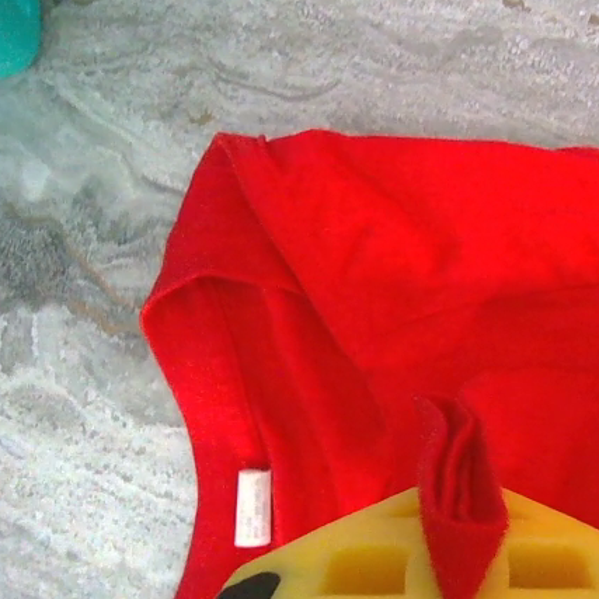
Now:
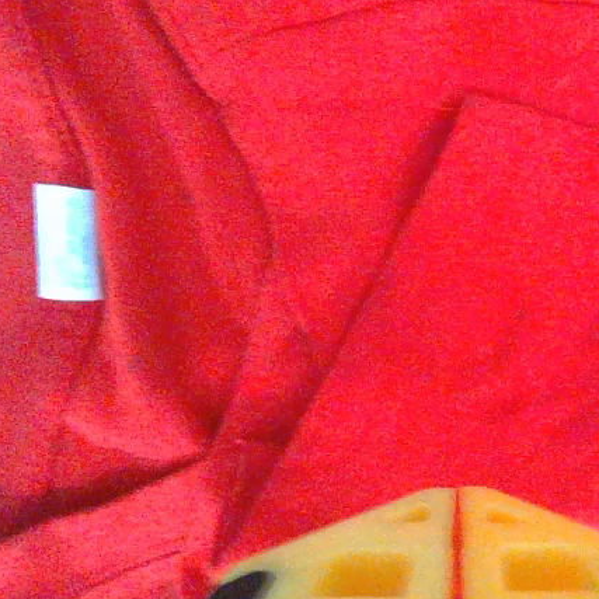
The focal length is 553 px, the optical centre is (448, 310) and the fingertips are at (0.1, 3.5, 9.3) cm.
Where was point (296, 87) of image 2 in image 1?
[410, 356]
